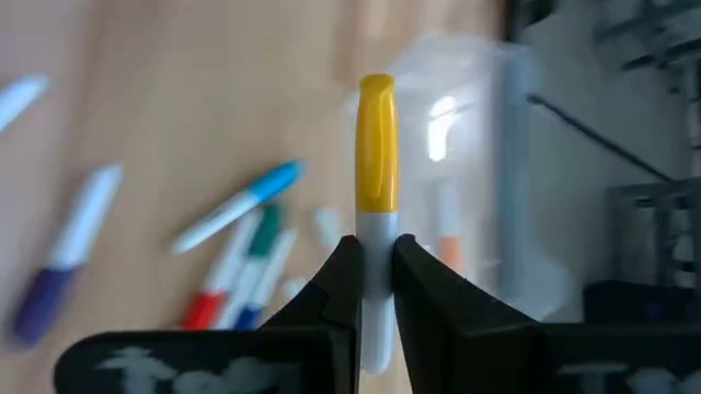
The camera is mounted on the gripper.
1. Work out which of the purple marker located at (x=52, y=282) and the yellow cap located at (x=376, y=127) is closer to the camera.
the yellow cap
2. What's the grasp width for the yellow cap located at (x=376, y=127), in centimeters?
around 1 cm
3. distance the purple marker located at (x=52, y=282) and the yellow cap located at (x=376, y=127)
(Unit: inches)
around 6 in
